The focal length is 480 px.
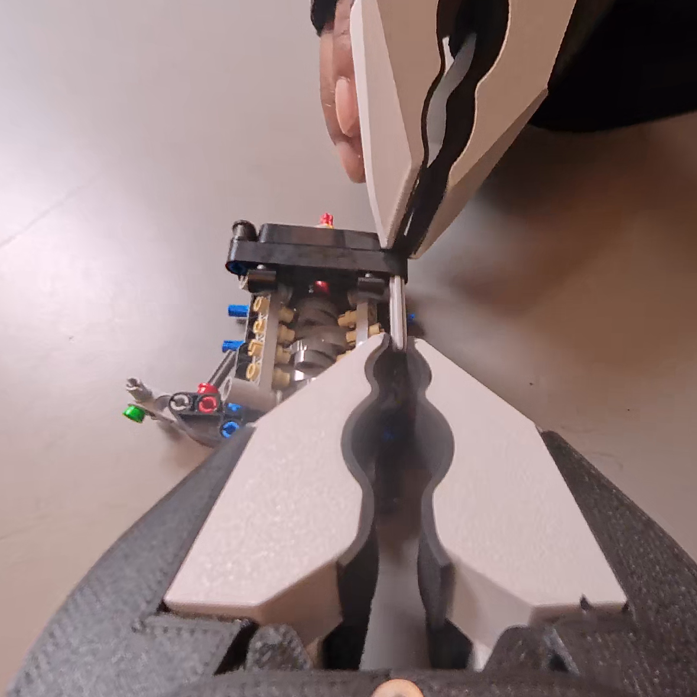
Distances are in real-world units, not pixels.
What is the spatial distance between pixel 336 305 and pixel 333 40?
0.08 meters

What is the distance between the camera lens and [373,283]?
0.15m

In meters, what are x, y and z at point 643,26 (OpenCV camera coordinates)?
(0.164, -0.177, 0.262)

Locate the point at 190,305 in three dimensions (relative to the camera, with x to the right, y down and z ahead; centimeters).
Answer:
(-6.1, -1.5, 19.9)

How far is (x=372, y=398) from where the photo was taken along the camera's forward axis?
0.340 feet

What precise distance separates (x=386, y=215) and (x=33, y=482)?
14.2 centimetres

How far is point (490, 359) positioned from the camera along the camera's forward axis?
18.8cm

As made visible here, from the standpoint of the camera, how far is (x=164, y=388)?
181 mm

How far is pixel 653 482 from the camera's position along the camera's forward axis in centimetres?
16.3

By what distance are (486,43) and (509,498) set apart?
5.40 inches

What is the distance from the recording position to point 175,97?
0.26m

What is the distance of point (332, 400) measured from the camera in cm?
10.4

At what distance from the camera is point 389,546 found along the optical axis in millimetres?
153

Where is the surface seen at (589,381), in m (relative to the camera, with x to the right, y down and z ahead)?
(0.099, 0.014, 0.184)

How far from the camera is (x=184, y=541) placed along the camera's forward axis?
7.4 cm
